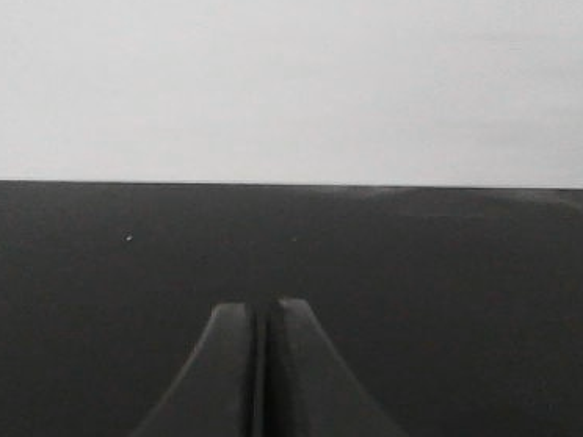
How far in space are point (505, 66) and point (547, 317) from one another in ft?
0.95

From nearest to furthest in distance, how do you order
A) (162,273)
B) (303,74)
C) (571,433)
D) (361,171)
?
(571,433) → (162,273) → (303,74) → (361,171)

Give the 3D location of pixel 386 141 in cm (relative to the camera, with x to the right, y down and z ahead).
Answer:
(10.3, -8.4, 83.8)

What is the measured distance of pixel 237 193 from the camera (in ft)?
2.67

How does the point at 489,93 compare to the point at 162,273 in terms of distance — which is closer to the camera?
the point at 162,273

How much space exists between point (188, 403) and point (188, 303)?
0.55 metres

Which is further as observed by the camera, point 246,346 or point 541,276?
point 541,276

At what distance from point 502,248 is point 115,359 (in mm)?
370

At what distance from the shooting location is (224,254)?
702mm

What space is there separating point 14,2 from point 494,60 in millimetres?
490

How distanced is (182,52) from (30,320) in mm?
319

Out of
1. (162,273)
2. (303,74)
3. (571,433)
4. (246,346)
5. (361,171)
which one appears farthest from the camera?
(361,171)

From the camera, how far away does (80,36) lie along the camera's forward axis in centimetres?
77.0

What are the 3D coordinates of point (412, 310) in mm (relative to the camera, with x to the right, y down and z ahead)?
(98, 74, 635)

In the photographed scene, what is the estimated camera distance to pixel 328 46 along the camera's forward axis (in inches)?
30.90

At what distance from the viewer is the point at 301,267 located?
687mm

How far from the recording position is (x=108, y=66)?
0.79m

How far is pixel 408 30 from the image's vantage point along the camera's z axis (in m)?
0.78

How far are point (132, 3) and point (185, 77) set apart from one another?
0.09 m

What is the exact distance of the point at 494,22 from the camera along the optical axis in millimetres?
782

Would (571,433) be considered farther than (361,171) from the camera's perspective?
No

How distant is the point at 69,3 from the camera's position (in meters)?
0.75

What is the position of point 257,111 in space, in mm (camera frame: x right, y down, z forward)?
(-35, -113, 814)
